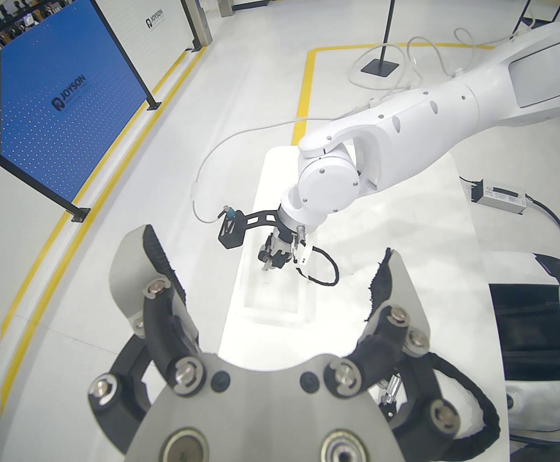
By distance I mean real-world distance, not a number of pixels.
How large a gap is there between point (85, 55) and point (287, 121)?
176.9 cm

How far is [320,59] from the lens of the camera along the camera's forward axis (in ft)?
7.352

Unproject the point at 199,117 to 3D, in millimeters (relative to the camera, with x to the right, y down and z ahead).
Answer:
(-692, -1194, 2089)

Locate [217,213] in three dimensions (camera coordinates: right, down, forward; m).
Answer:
(-0.352, -0.151, 1.458)

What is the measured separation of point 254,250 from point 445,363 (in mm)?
470

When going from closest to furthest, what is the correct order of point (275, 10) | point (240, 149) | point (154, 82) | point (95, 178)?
point (240, 149), point (95, 178), point (154, 82), point (275, 10)

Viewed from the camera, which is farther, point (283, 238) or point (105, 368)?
point (105, 368)

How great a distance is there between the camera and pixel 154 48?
225.7 cm

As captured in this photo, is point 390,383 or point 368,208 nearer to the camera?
point 390,383

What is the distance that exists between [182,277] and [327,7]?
4389 millimetres

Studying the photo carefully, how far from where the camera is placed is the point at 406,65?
1939 mm

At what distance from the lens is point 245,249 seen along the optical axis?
21.30 inches

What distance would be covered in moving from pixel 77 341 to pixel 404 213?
1.798m

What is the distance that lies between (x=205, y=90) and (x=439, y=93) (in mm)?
2759

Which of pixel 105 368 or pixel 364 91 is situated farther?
pixel 364 91

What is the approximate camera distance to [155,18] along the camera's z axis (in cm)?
216.6

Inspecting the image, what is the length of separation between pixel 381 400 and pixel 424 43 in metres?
3.337

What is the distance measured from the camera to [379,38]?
2.264m

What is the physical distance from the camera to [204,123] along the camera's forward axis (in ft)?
6.638

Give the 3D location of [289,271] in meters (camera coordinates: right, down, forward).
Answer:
(0.054, 0.092, 0.529)

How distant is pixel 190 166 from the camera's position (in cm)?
174.9

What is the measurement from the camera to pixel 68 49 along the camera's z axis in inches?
55.39

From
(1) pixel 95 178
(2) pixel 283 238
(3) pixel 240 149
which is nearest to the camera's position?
(2) pixel 283 238
